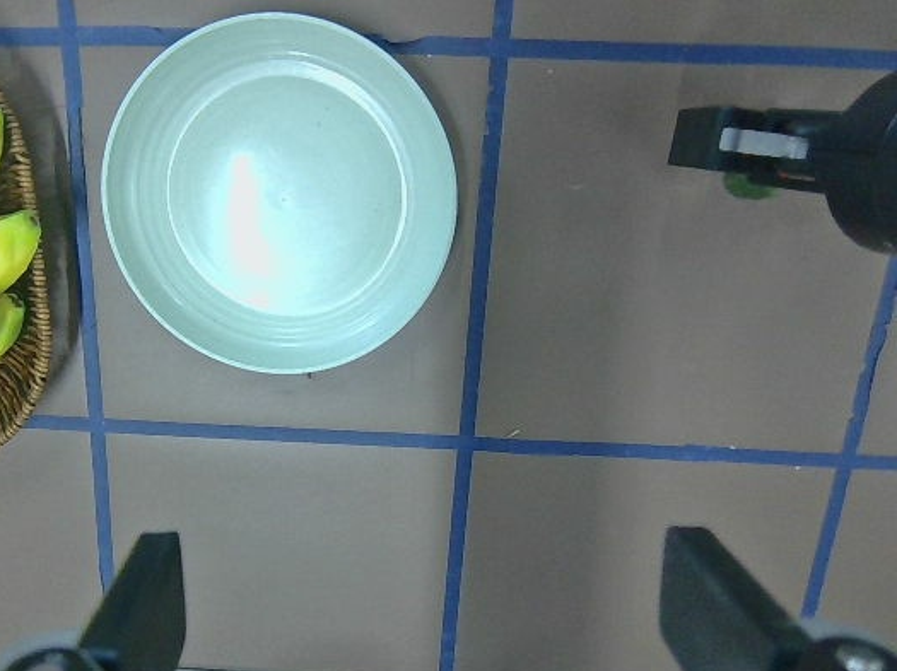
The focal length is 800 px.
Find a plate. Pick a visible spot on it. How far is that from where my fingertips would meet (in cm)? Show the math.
Where the fingertips would meet: at (421, 545), depth: about 15.9 cm
Plate: at (279, 183), depth: about 45.5 cm
Forward = object depth - fingertip depth = 45.5 - 15.9 = 29.6 cm
Right of the fingertips: about -6.0 cm
Down from the fingertips: about -13.4 cm
Total distance = sqrt(forward^2 + right^2 + down^2) = sqrt(29.6^2 + (-6.0)^2 + (-13.4)^2) = 33.0 cm
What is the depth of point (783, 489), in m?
0.508
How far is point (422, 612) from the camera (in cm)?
55.0
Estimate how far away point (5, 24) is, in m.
0.443
